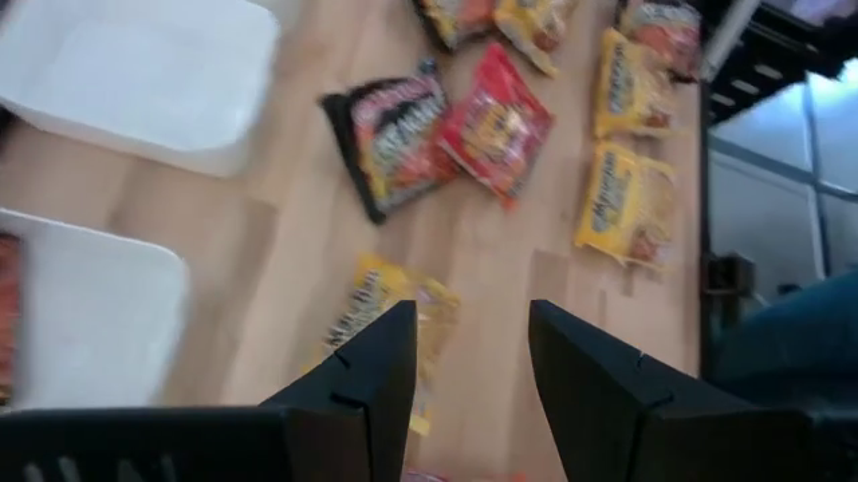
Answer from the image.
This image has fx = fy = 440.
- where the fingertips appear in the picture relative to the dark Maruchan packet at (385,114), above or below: below
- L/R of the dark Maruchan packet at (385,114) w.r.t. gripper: left
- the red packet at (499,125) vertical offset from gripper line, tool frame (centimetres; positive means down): -1.9
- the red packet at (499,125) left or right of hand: right
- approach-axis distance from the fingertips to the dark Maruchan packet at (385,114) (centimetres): 33.0
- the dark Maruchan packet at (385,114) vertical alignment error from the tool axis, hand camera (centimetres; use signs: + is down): -3.2
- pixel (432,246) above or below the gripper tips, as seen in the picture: above
